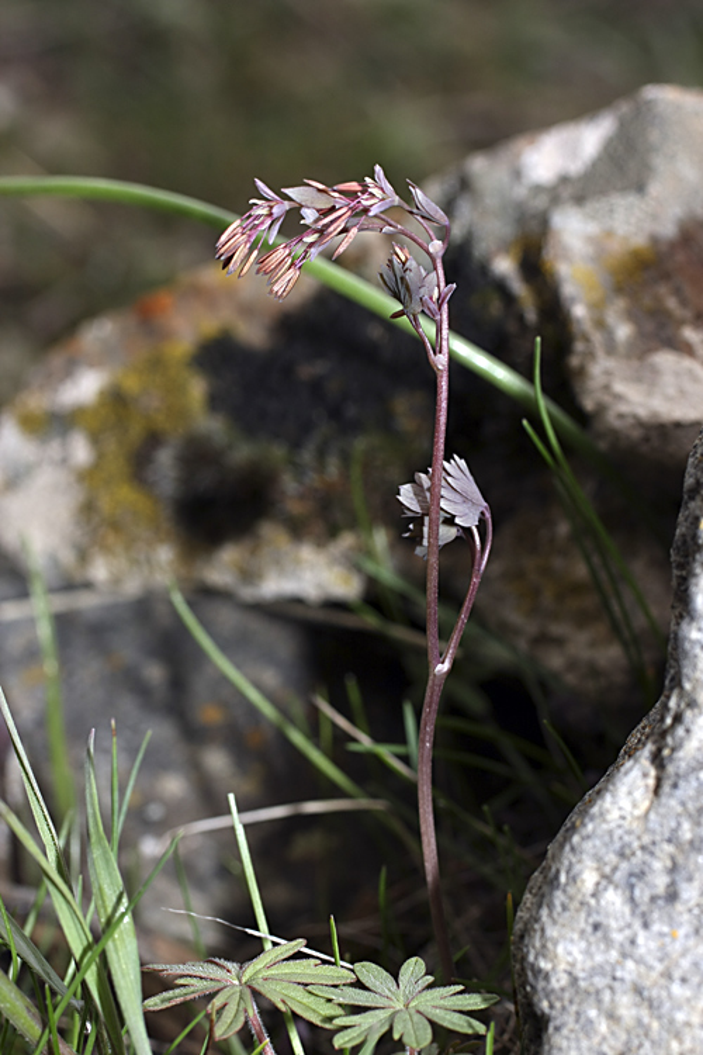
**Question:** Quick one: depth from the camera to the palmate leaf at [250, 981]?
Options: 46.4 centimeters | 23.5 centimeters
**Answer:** 23.5 centimeters

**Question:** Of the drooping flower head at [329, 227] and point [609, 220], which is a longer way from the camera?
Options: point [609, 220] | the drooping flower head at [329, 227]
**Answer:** point [609, 220]

